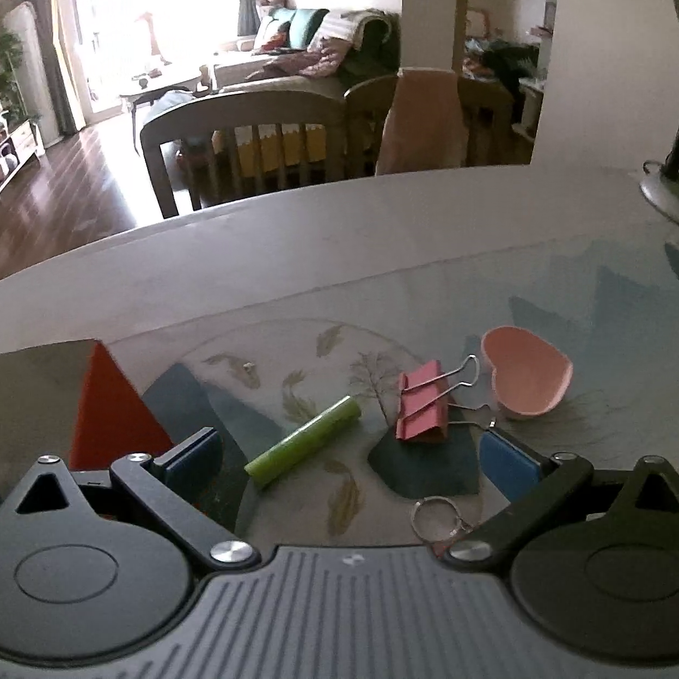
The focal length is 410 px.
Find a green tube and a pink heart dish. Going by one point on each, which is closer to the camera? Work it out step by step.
Green tube: pixel (305, 442), depth ~ 24.1 cm
Pink heart dish: pixel (528, 377), depth ~ 26.7 cm
Comparison: 24.1 < 26.7
Closer to the camera: green tube
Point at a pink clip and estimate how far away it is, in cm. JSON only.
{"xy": [422, 402], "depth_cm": 25.4}
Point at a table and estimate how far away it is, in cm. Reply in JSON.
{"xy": [411, 255], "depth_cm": 38.4}
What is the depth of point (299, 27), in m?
2.32
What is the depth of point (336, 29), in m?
1.70
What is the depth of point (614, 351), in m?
0.30
